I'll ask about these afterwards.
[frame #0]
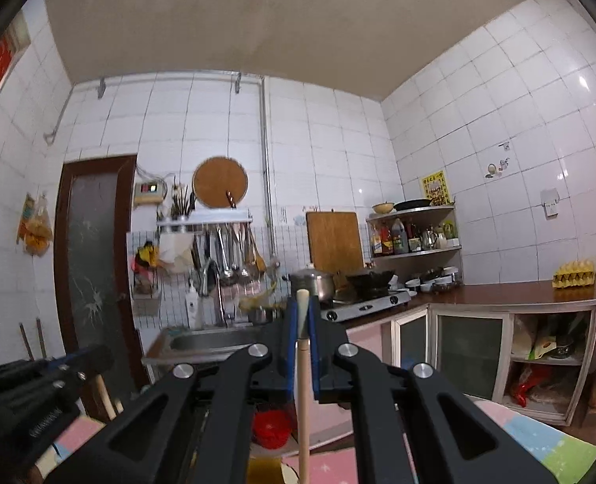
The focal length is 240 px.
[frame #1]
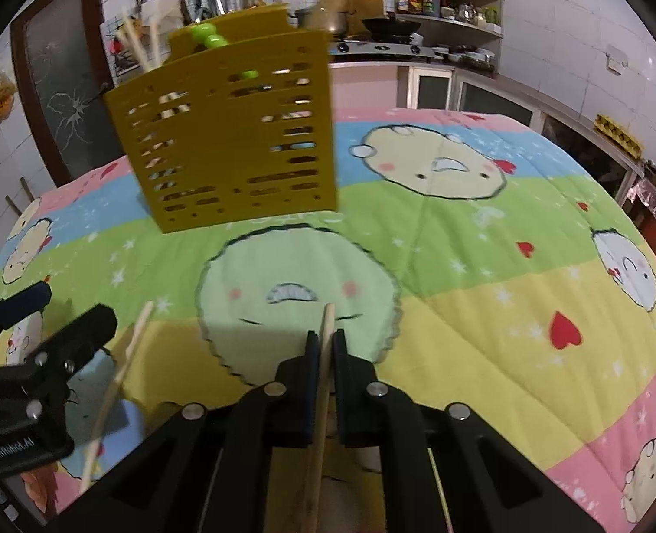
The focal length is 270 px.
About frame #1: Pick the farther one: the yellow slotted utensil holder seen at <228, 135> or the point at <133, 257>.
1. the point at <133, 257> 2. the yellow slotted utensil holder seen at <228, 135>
1
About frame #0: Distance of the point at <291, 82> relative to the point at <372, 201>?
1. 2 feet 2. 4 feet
2
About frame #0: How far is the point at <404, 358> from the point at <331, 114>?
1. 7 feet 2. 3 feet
1
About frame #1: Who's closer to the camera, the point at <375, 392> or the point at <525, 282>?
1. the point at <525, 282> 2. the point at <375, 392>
2
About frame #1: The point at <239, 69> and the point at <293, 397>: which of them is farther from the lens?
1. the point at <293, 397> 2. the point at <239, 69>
2
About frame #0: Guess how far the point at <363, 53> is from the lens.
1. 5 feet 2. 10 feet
1
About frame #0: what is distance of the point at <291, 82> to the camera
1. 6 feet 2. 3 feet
1
